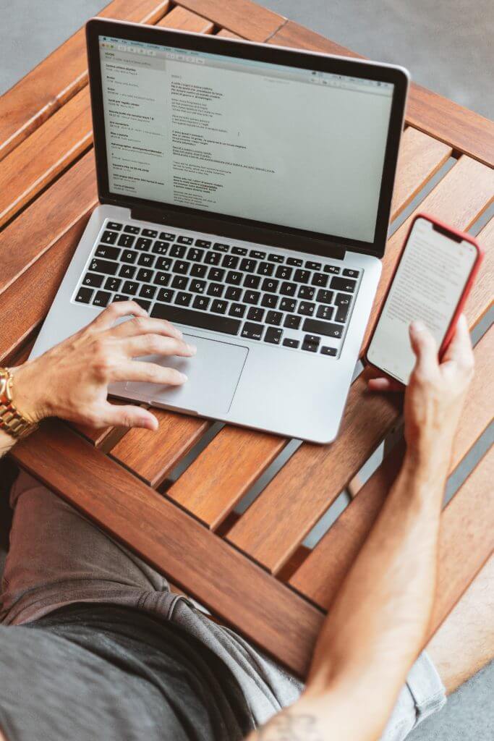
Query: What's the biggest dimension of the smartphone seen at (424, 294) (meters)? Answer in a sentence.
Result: The object referred to as the smartphone seen at (424, 294) is roughly 0.144 meters long.
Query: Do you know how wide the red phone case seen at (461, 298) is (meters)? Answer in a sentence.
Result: The span of the red phone case seen at (461, 298) from edge to edge is 0.066 meters.
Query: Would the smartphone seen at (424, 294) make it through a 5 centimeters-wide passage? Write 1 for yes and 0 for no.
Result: 0
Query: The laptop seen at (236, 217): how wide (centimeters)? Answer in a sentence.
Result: The laptop seen at (236, 217) is approximately 31.5 centimeters in width.
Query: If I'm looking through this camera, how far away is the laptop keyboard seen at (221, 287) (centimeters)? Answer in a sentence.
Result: In this image, the depth of the laptop keyboard seen at (221, 287) is roughly 108.8 centimeters.
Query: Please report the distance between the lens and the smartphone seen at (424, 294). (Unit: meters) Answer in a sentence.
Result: From the viewpoint of this photo, the smartphone seen at (424, 294) is 0.959 meters away.
